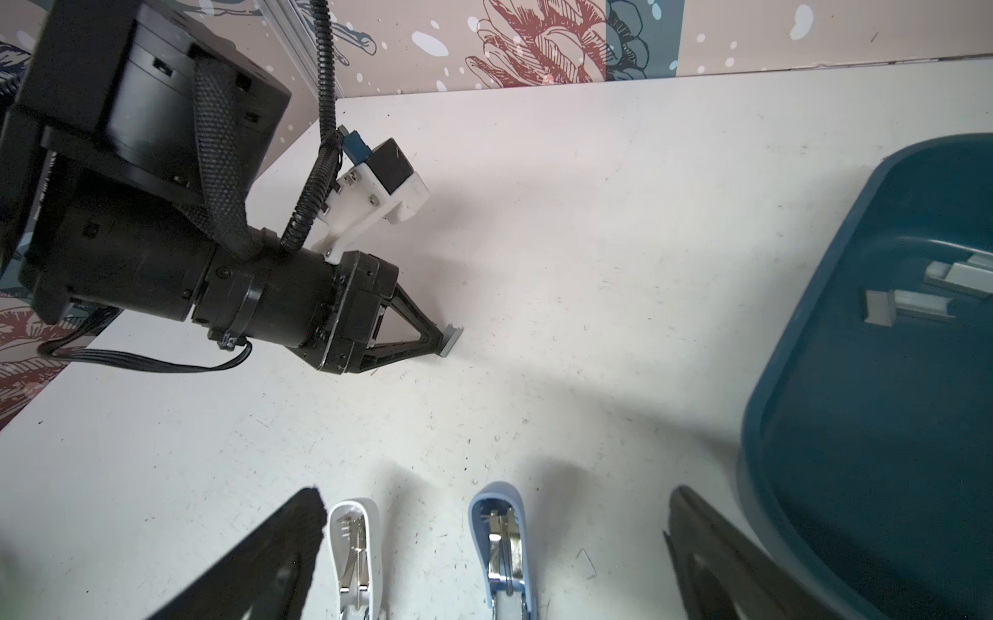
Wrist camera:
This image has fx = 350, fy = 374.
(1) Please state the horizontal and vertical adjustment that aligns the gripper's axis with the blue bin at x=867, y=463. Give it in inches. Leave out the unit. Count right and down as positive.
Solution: [7.5, 2.3]
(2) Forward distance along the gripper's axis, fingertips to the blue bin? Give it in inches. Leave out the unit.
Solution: 2.3
